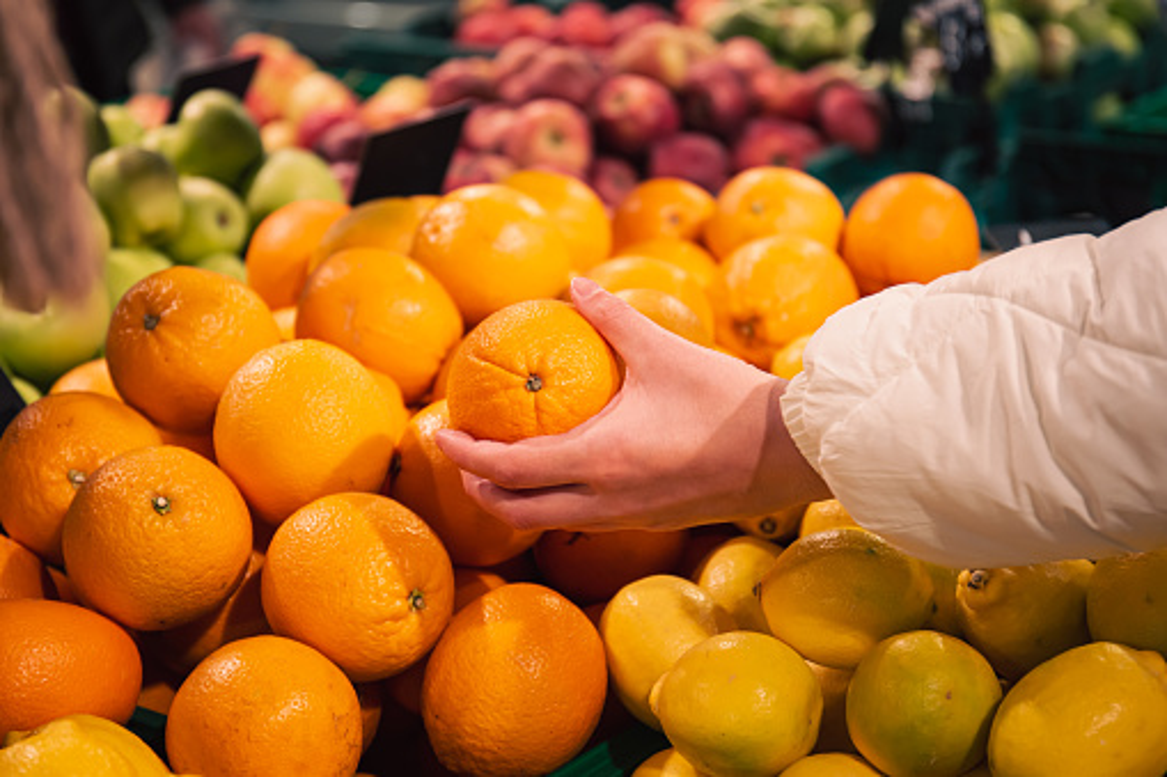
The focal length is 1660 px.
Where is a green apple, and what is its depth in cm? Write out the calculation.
Pixel: (290, 182)
Edge pixels: (244, 193), (331, 170)
Size in the image = sqrt((331 - 244)**2 + (193 - 170)**2) = 90 px
Actual size ~ 6.5 cm
Depth = focal length * actual size / size in the image = 1660 * 6.5 / 90 = 119.9 cm
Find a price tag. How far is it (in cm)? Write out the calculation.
Pixel: (409, 157)
Edge pixels: (349, 200), (468, 111)
Size in the image = sqrt((468 - 349)**2 + (200 - 111)**2) = 149 px
Actual size ~ 9.9 cm
Depth = focal length * actual size / size in the image = 1660 * 9.9 / 149 = 110.3 cm
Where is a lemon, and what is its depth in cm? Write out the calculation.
Pixel: (844, 594)
Edge pixels: (762, 603), (931, 585)
Size in the image = sqrt((931 - 762)**2 + (603 - 585)**2) = 170 px
Actual size ~ 7.6 cm
Depth = focal length * actual size / size in the image = 1660 * 7.6 / 170 = 74.2 cm
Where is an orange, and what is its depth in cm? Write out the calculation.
Pixel: (358, 583)
Edge pixels: (276, 535), (441, 631)
Size in the image = sqrt((441 - 276)**2 + (631 - 535)**2) = 191 px
Actual size ~ 8.5 cm
Depth = focal length * actual size / size in the image = 1660 * 8.5 / 191 = 73.9 cm
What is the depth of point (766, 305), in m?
0.907
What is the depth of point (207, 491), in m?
0.752
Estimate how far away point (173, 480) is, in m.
0.748
